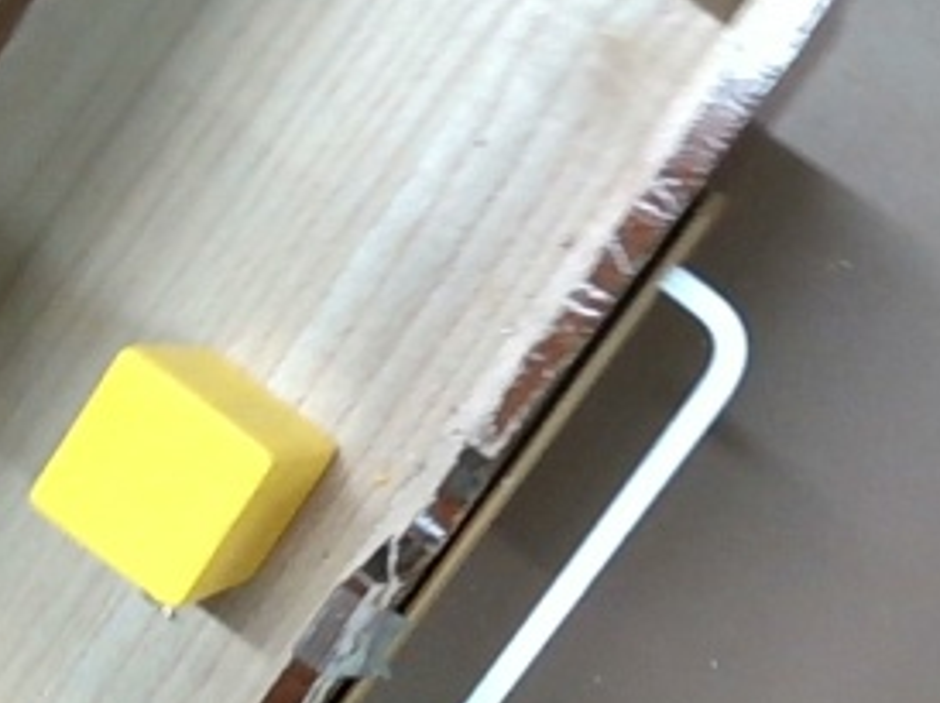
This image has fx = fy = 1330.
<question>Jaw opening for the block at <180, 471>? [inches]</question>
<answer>Approximately 2.4 inches</answer>
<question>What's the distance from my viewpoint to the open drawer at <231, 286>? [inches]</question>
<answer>Approximately 14.9 inches</answer>
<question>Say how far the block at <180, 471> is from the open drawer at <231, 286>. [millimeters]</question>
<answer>Approximately 69 millimeters</answer>
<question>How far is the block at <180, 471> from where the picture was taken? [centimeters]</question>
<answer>Approximately 33.1 centimeters</answer>
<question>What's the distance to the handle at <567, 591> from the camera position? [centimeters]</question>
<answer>Approximately 34.1 centimeters</answer>
